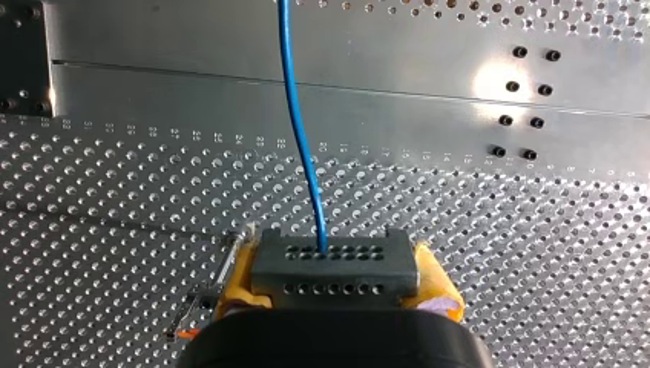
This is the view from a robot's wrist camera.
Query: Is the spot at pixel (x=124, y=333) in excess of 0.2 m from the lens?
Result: yep
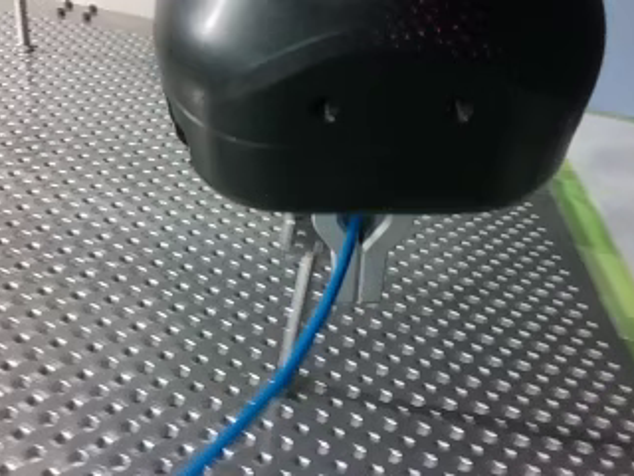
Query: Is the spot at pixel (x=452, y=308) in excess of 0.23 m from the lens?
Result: yep
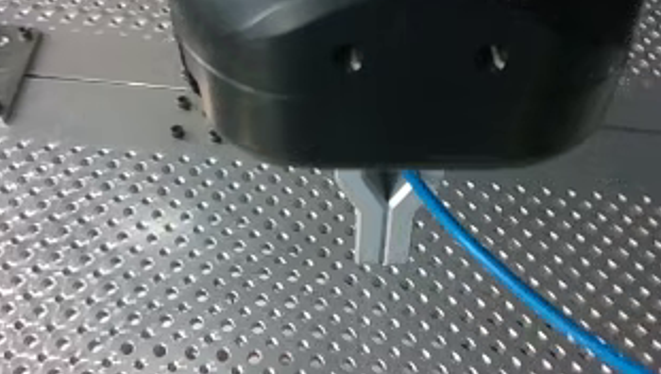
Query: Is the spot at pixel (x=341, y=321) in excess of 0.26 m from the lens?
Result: yep
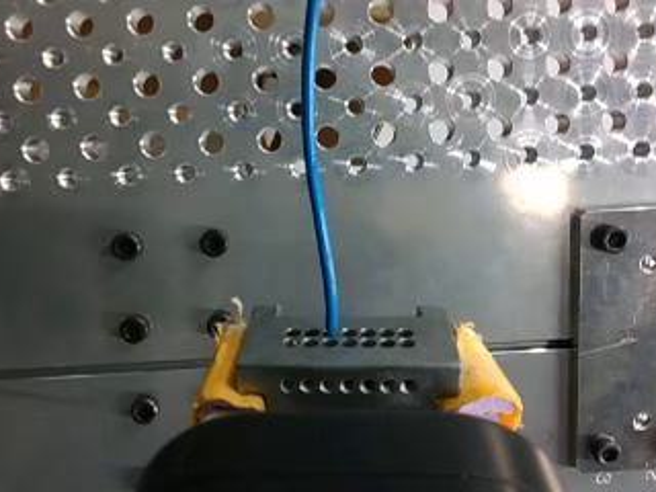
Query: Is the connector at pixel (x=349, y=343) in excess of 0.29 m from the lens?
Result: nope
